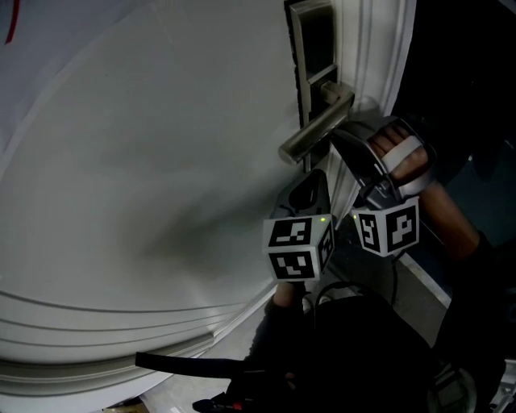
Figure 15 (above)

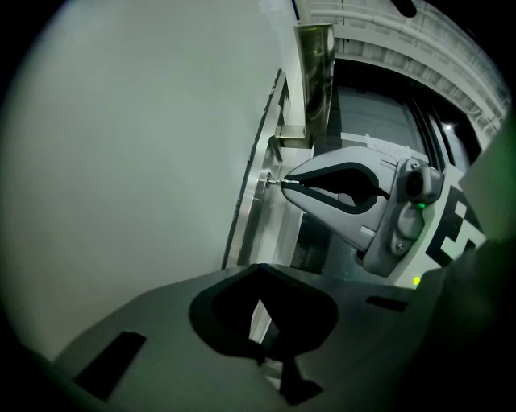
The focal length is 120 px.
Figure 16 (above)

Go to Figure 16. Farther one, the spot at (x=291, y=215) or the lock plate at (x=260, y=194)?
the spot at (x=291, y=215)
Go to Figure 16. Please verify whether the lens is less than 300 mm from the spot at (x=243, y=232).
yes
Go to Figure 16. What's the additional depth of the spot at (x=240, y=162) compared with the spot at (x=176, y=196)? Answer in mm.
around 50 mm
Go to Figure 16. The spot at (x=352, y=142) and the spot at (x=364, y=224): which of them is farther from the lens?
the spot at (x=352, y=142)
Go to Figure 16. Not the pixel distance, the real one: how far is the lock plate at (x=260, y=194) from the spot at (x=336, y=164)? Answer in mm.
around 86 mm
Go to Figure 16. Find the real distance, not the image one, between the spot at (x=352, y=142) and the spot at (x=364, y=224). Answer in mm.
around 728 mm
